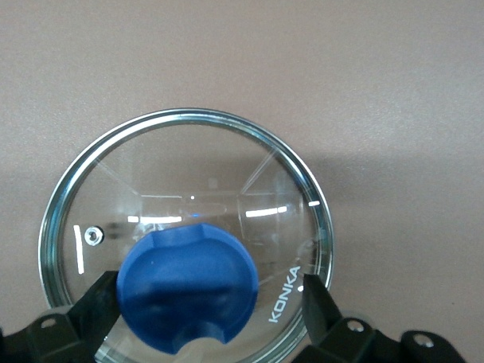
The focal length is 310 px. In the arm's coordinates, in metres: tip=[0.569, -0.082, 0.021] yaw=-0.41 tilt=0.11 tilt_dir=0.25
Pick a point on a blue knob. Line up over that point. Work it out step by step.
Blue knob: pixel (187, 286)
Going straight down, the gripper lands at: (212, 292)
Error right in the image ~ -0.011 m
Error up in the image ~ 0.016 m
Image right, in the arm's axes = (cos(yaw), sin(yaw)) = (cos(-0.41), sin(-0.41)) = (0.917, -0.399)
Image up, in the arm's axes = (-sin(yaw), cos(yaw)) = (0.399, 0.917)
Move = error right * image right + error up * image up = -0.011 * (0.917, -0.399) + 0.016 * (0.399, 0.917) = (-0.004, 0.019) m
Target = tip + move = (0.569, -0.082) + (-0.004, 0.019) = (0.565, -0.063) m
Distance to move = sqrt((-0.004)**2 + 0.019**2) = 0.019 m
Lined up to begin with (within 0.02 m)? 0.019 < 0.02, so yes
